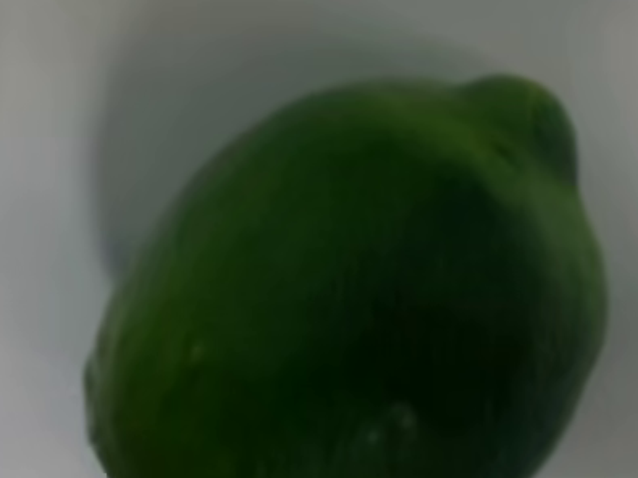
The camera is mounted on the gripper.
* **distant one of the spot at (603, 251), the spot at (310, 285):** the spot at (603, 251)
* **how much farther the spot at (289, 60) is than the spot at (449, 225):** 5 cm
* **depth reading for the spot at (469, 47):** 17 cm
